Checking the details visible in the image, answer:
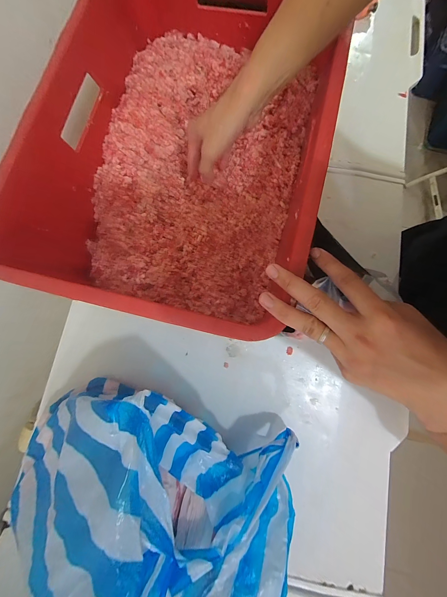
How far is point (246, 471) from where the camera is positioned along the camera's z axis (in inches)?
14.90

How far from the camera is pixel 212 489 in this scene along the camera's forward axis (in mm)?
369

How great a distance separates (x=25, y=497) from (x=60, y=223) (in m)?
0.390

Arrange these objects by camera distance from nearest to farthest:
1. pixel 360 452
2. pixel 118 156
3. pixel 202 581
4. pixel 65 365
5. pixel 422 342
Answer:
1. pixel 422 342
2. pixel 202 581
3. pixel 118 156
4. pixel 360 452
5. pixel 65 365

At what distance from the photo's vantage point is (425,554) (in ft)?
4.855

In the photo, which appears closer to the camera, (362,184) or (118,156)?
(118,156)

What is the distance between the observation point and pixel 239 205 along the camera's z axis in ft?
1.442

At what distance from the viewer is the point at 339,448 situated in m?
0.462

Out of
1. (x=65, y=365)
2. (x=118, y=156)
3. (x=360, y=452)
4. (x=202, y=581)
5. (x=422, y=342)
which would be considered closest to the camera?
(x=422, y=342)

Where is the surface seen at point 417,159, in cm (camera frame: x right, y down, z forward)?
(120.7, -88.0, 142.5)

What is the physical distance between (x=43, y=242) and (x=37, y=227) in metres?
0.022

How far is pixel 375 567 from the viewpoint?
17.42 inches

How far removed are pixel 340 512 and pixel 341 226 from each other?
0.522m

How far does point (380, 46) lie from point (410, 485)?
231.2 centimetres

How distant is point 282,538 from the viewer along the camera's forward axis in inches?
13.79

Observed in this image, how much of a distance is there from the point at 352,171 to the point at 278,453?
55.4cm

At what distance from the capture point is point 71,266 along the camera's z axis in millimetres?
411

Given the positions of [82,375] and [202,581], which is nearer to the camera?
[202,581]

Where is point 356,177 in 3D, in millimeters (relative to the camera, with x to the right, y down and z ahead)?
(289, -267, 505)

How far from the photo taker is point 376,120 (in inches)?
20.95

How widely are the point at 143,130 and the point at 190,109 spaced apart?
0.125m

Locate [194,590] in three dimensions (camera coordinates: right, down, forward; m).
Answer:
(-0.032, 0.332, 0.322)

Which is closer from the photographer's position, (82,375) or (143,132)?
(143,132)
